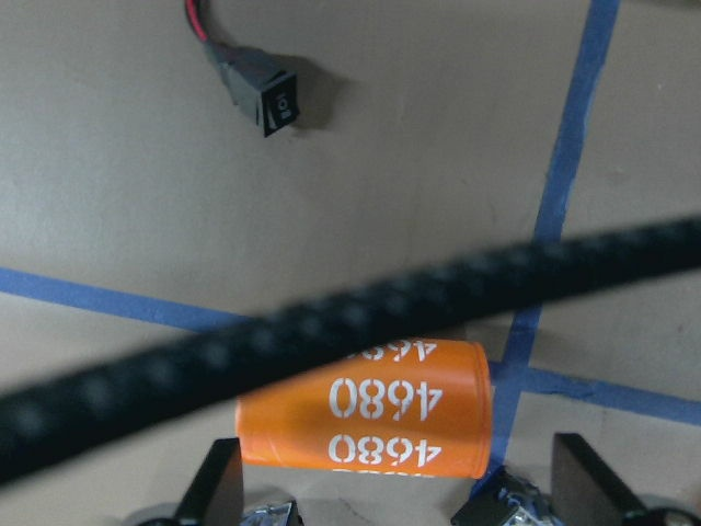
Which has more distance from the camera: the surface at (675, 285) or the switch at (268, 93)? Looks like the surface at (675, 285).
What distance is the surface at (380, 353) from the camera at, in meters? Looks like 0.167 m.
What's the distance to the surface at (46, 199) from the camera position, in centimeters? 20.1 cm from the camera.
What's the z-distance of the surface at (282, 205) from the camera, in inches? 7.7 in from the camera.
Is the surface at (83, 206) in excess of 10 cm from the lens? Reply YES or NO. YES
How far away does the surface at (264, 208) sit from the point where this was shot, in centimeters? It's 19.7 cm away.
